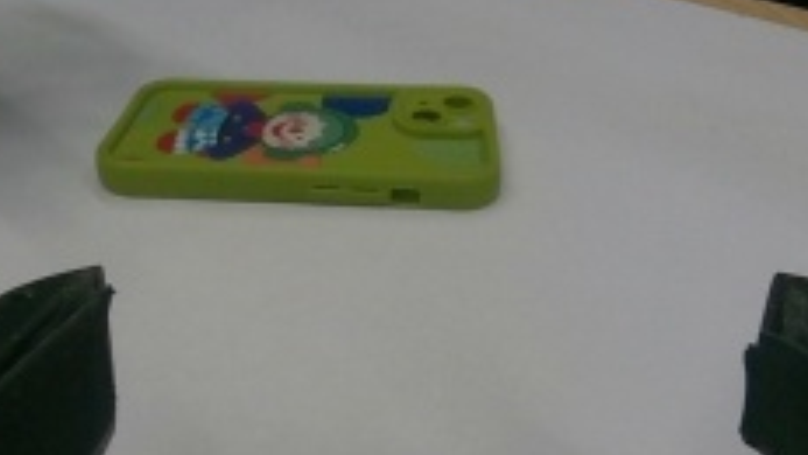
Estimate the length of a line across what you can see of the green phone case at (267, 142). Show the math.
Physical span ≈ 14.8 cm
Endpoints: (106, 139), (495, 147)
Span in pixels = √((495 − 106)² + (147 − 139)²) = 389 px
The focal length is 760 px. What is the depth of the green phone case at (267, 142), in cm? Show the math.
Distance = focal length × physical span / span in pixels = 760 × 14.8 / 389 = 28.9 cm
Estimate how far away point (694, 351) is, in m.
0.215
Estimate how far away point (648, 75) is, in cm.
35.9
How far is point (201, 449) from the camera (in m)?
0.191
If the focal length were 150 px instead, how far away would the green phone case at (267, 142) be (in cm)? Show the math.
Distance = focal length × physical span / span in pixels = 150 × 14.8 / 389 = 5.7 cm
